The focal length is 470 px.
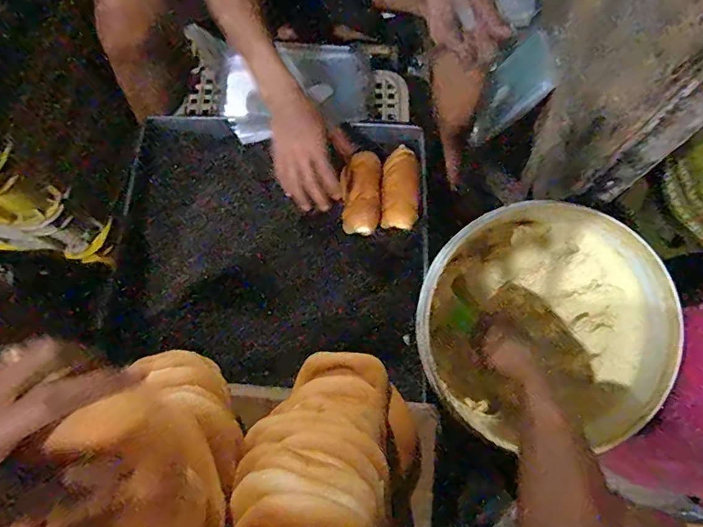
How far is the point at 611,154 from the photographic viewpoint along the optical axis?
1.880ft

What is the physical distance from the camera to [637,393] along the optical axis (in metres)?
0.559

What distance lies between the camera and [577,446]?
580 mm

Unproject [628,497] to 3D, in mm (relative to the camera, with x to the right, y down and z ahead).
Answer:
(311, 263, 515)

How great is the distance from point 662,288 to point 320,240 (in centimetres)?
45.0

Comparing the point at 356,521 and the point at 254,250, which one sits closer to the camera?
the point at 356,521

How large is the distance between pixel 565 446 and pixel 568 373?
93mm

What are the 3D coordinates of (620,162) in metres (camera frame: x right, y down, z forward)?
(0.339, -0.127, 0.579)

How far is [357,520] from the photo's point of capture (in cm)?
44.2

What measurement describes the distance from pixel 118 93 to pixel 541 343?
0.725m

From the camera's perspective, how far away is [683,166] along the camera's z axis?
2.002ft

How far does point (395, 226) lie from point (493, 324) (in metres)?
0.202

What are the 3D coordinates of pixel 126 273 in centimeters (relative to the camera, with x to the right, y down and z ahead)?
(-30.3, 1.3, 65.2)

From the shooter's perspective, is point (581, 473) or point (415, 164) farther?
point (415, 164)

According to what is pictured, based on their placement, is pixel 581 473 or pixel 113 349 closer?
pixel 581 473

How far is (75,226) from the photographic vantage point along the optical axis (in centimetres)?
79.7

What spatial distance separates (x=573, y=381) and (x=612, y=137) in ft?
1.041

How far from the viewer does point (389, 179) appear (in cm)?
70.7

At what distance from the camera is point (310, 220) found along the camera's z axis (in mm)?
683

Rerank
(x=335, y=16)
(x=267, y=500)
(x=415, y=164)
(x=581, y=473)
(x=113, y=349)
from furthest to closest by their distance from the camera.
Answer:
1. (x=335, y=16)
2. (x=415, y=164)
3. (x=113, y=349)
4. (x=581, y=473)
5. (x=267, y=500)

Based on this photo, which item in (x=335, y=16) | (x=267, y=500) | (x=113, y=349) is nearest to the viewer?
(x=267, y=500)

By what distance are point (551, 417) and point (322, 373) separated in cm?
31.3

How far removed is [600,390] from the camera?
1.940 feet
